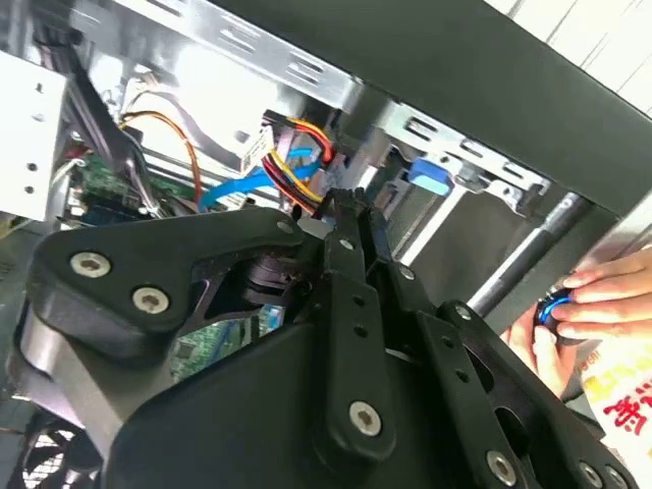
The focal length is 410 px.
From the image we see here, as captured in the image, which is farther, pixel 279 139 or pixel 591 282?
pixel 591 282

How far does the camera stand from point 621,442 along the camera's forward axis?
584mm

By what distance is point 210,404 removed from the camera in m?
0.061

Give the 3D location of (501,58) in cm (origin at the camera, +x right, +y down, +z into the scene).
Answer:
(5.8, -6.0, 13.0)

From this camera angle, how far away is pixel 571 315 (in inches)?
15.96

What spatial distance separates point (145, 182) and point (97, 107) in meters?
0.072

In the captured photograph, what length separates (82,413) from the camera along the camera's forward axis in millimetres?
64

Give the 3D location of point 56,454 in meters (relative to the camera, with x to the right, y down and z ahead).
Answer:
(-0.225, 0.178, 0.335)

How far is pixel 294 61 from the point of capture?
4.99 inches

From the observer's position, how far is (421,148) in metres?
0.150

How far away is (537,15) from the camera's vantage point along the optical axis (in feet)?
0.962

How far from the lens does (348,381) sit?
0.222 feet

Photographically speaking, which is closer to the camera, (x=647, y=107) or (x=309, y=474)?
(x=309, y=474)

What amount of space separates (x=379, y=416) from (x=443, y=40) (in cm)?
11.3

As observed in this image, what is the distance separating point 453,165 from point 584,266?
35.7 cm

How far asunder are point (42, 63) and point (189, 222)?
0.365 feet

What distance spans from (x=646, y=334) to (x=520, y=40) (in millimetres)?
376

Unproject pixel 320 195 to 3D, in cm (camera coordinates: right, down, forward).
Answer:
(-0.2, -2.7, 22.8)

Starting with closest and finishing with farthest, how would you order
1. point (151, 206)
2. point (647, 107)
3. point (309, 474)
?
point (309, 474)
point (151, 206)
point (647, 107)

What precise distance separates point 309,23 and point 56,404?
0.372 feet

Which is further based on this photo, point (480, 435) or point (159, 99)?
point (159, 99)

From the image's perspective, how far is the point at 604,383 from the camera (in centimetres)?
61.1

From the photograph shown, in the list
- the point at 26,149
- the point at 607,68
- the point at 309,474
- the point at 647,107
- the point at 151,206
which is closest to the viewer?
the point at 309,474
